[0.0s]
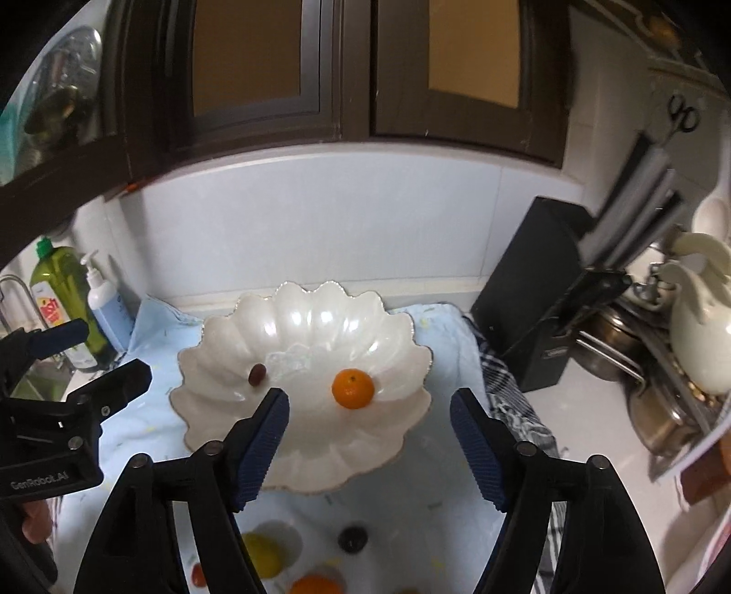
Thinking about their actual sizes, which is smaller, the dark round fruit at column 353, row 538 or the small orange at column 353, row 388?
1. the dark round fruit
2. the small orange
1
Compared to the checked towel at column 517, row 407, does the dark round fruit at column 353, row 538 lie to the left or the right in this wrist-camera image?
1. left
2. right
1
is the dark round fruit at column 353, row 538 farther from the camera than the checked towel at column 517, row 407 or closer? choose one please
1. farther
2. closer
2
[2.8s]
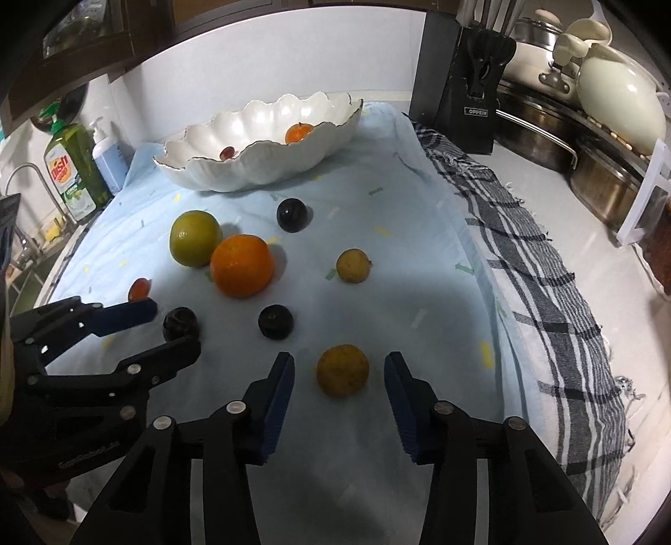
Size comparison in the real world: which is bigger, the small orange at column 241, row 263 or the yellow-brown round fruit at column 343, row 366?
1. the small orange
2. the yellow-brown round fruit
1
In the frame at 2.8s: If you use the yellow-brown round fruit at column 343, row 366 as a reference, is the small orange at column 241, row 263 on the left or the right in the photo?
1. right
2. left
2
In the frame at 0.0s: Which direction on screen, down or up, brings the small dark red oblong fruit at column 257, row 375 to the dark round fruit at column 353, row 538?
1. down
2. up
1
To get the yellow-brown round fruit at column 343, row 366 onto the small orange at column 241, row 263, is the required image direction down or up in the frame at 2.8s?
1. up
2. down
1
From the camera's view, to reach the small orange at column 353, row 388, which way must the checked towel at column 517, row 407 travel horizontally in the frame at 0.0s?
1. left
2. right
1
